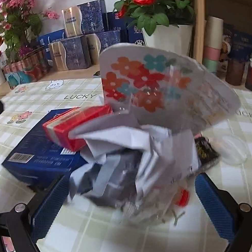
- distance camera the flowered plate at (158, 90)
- 11.7 cm
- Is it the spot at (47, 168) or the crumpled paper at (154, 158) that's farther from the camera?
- the spot at (47, 168)
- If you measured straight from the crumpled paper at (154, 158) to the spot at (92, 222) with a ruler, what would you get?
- 11.9 cm
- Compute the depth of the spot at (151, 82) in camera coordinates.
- 11.3 cm
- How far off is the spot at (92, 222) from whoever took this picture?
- 15.2 cm
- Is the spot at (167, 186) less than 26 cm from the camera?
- yes
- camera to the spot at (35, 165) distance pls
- 15.0 cm
